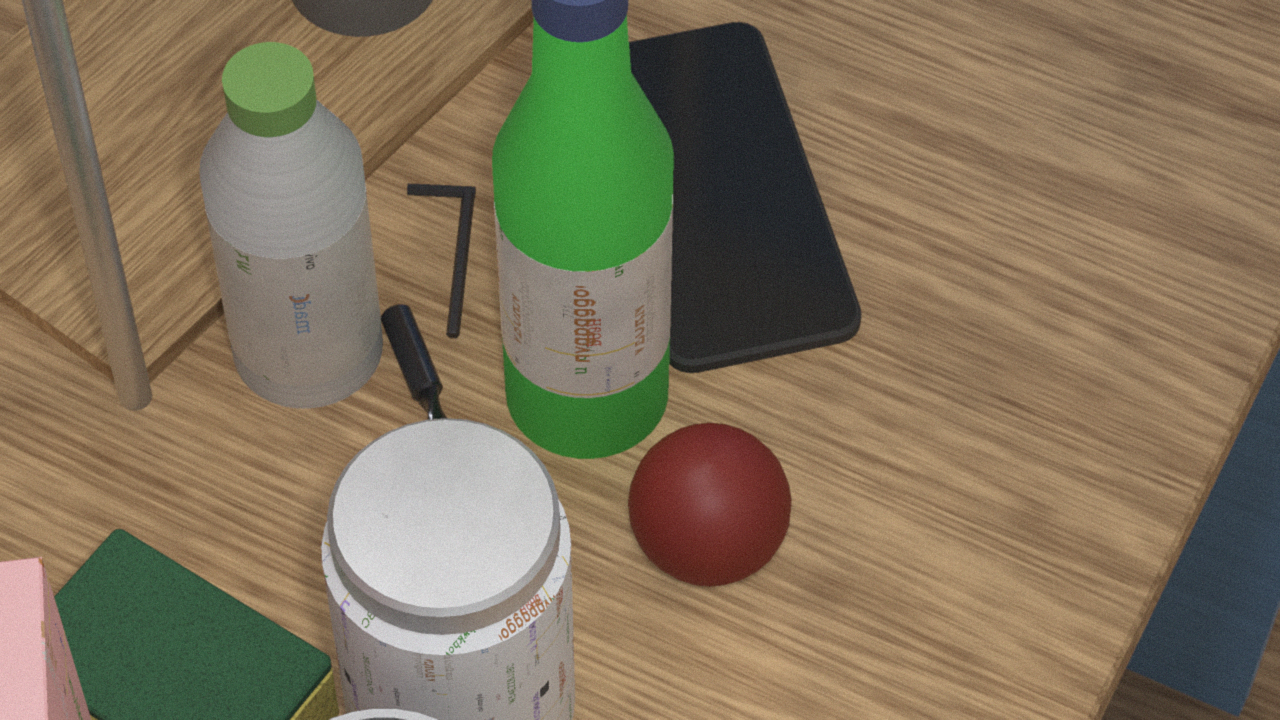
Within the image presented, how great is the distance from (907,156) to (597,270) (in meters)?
0.21

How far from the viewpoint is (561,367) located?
3.513 feet

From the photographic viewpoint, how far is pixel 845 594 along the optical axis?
3.563 feet

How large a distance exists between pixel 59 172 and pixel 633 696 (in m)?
0.31

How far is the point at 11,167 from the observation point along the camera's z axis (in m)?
1.18

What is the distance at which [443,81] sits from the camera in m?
1.20

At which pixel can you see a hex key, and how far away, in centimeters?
[461,244], 116.6 centimeters

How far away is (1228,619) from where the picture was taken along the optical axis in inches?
72.98

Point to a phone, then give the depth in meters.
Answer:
(741, 206), 1.172 meters

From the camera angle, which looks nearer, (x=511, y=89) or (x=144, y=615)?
(x=144, y=615)

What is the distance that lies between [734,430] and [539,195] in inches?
4.74

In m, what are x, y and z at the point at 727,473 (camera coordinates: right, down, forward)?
(0.030, 0.038, 1.048)

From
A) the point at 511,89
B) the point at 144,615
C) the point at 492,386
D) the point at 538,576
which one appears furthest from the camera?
the point at 511,89

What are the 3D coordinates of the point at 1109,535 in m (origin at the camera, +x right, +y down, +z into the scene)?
(0.167, 0.062, 1.100)

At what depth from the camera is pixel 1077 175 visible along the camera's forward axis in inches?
46.92

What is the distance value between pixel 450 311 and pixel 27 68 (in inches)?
7.96

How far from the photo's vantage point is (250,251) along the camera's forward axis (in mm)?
1053

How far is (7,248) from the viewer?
3.798ft

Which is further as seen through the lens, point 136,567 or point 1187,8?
point 1187,8
